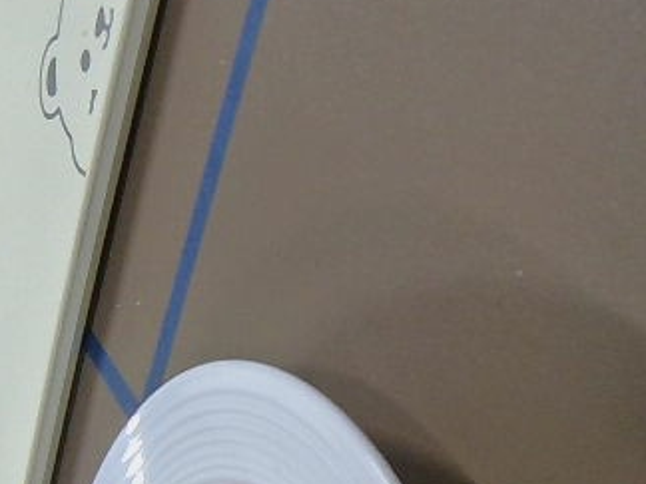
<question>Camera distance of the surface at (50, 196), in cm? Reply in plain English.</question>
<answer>From the lens, the surface at (50, 196) is about 40.9 cm away.</answer>
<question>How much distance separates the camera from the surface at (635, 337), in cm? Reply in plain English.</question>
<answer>The depth of the surface at (635, 337) is 16.1 cm.</answer>
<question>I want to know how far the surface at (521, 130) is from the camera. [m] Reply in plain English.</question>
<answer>The range from the camera to the surface at (521, 130) is 0.188 m.</answer>
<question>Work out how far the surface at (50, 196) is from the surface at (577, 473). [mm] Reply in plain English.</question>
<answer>The vector from the surface at (50, 196) to the surface at (577, 473) has a length of 299 mm.</answer>
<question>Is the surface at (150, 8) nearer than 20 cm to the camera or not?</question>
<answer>No.</answer>
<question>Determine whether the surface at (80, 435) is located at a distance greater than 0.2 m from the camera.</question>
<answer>Yes.</answer>
